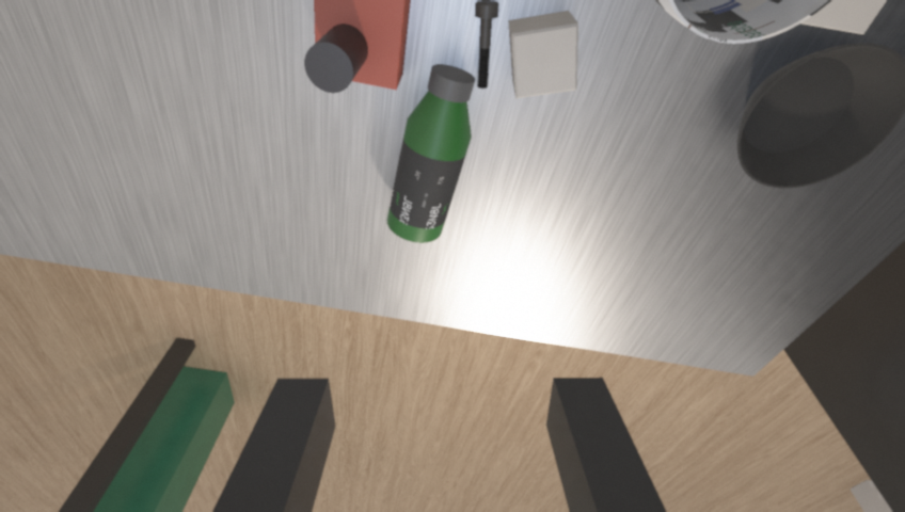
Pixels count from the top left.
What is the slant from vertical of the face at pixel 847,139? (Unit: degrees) 28 degrees.
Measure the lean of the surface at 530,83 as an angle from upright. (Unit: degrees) 90 degrees.
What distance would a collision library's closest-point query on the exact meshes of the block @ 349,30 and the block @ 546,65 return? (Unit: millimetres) 64 mm.
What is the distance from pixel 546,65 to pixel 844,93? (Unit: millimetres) 215 mm.
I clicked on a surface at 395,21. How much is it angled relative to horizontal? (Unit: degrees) 0 degrees.
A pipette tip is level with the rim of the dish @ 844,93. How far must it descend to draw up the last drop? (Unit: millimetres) 27 mm.
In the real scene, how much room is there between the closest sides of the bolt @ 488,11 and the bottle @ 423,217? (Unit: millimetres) 6 mm.
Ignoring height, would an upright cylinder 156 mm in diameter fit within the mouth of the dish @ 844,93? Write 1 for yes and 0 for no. 0
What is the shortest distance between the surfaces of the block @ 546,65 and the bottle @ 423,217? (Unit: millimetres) 25 mm.
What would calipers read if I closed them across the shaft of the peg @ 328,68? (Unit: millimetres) 26 mm.
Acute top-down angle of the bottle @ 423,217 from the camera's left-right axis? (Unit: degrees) 75 degrees.
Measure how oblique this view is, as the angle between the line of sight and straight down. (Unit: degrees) 40 degrees.
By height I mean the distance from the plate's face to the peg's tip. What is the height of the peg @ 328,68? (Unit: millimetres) 43 mm.
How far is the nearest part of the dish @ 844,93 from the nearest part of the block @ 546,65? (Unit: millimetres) 115 mm.
